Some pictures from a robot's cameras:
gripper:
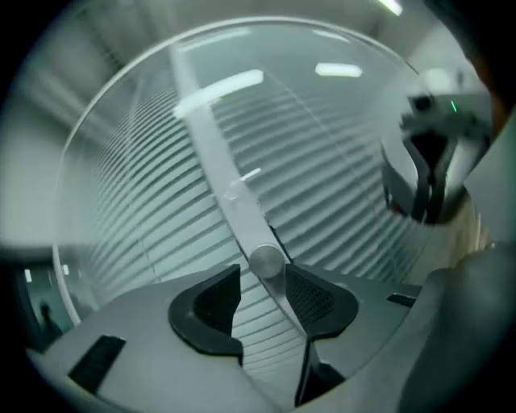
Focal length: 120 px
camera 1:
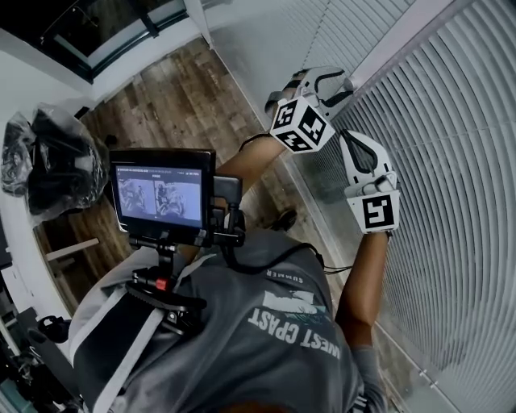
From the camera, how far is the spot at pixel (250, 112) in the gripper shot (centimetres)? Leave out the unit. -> 17.1
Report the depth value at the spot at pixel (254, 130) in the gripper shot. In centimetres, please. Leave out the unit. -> 16.7
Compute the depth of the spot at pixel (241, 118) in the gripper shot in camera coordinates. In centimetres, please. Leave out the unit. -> 17.0
